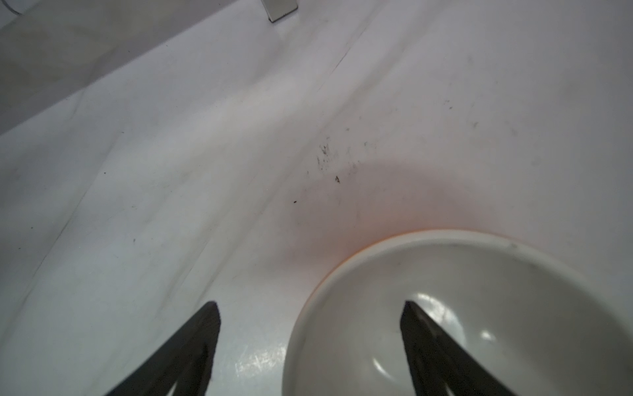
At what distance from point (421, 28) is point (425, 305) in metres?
0.15

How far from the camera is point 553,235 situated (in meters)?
0.11

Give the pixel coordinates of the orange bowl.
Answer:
[479,274]

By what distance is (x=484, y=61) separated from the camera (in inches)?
4.84

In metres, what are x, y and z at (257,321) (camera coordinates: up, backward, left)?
(-0.082, -0.144, 0.033)

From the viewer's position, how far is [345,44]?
13.9 cm

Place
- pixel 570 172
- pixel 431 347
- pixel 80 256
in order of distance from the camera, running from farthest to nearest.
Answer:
pixel 80 256 → pixel 570 172 → pixel 431 347

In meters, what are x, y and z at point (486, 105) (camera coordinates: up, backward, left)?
(0.042, -0.122, -0.099)

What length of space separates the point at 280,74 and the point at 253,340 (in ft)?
0.54

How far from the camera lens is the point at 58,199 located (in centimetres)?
18.2

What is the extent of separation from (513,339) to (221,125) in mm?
205

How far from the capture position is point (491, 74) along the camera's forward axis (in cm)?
12.2

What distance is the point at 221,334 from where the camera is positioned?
148 millimetres

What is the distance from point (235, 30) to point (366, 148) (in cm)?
12.0

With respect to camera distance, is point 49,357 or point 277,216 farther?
point 49,357

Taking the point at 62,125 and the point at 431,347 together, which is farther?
the point at 62,125

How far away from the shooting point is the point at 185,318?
15.4 cm

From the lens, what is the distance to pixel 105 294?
6.66 inches
